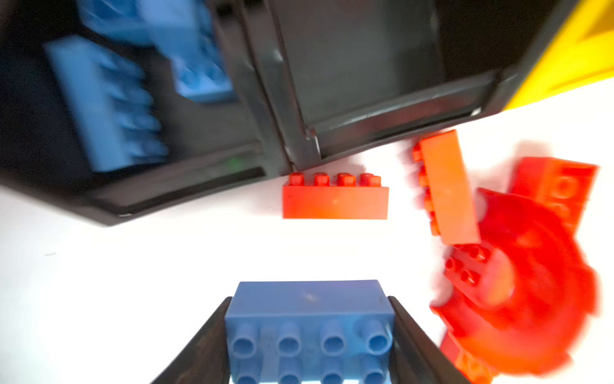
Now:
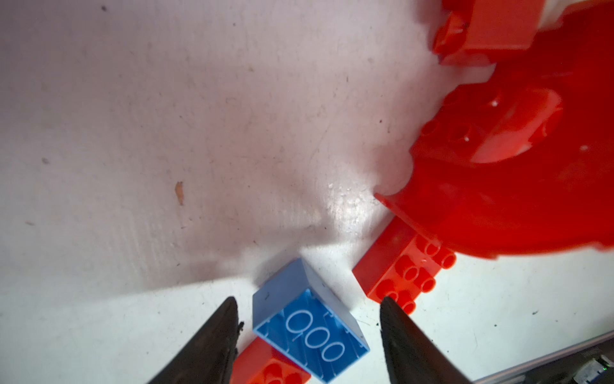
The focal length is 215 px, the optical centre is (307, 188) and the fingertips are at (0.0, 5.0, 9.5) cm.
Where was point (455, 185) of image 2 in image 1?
[475, 312]
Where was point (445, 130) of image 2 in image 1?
[458, 270]
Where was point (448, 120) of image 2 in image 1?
[458, 261]
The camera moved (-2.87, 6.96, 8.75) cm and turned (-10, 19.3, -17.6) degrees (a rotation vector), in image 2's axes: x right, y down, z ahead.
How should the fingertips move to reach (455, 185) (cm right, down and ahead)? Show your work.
Same point in image 1: (475, 312)
Lens distortion: small
Without the rotation = (475, 312) rotated by (10, -19.3, 17.6) degrees = (344, 278)
Disparity in x = 344 − 455 = -111 px
Pixels from centre = 344 − 307 = 37 px
Depth = (focal length × move right − pixels from centre × move ahead) ÷ disparity = (215 × (-2.87) − 37 × 8.75) ÷ (-111) = (-617.05 − 323.75) ÷ (-111) = -940.8 ÷ (-111) = 8.5 cm
Right of the camera = (x − centre x) × depth ÷ focal length = (455 − 307) × 8.5 ÷ 215 = 5.9 cm
Down from the camera = (y − centre y) × depth ÷ focal length = (185 − 188) × 8.5 ÷ 215 = -0.1 cm
Offset = (right, down, depth) − fingertips = (5.9, -0.1, 8.5) − (0.0, 5.0, 9.5) = (5.9, -5.1, -1.0) cm
Between the fingers? no
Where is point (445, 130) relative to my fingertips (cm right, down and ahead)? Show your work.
Same point in image 1: (458, 270)
Lens distortion: small, but non-square pixels can throw off triangulation
Depth by eye ≈ 9.6 cm
Right of the camera = (x − centre x) × depth ÷ focal length = (445 − 307) × 9.6 ÷ 215 = 6.2 cm
Down from the camera = (y − centre y) × depth ÷ focal length = (130 − 188) × 9.6 ÷ 215 = -2.6 cm
Offset = (right, down, depth) − fingertips = (6.2, -2.6, 9.6) − (0.0, 5.0, 9.5) = (6.2, -7.6, 0.1) cm
Between the fingers? no
